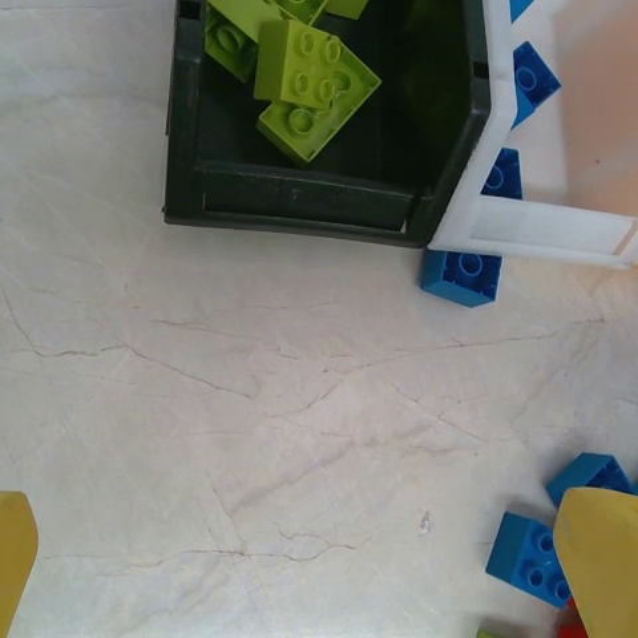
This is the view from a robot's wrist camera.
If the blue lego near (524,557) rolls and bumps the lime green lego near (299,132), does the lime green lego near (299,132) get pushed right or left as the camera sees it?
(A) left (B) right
A
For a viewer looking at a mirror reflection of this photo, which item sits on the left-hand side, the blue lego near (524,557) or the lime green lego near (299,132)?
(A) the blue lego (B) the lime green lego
A
